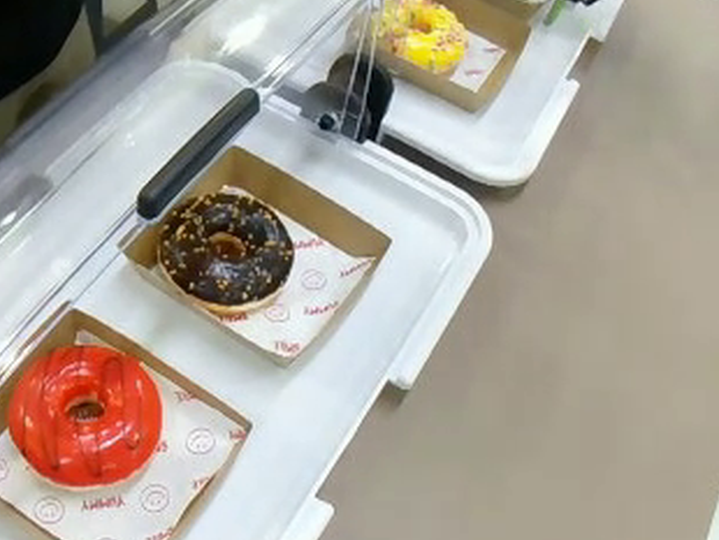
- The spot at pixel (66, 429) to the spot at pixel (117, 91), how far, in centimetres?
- 19.5 cm.
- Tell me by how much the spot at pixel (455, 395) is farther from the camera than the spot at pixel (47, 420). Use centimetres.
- 12.0 cm.
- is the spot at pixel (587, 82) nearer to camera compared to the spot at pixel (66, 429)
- No.
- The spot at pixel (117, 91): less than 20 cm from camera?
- No.
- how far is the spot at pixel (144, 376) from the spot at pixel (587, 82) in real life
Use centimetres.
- 54.9 cm.
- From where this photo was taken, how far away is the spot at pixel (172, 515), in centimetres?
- 47.1 cm.
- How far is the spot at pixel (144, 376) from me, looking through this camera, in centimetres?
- 49.0 cm.
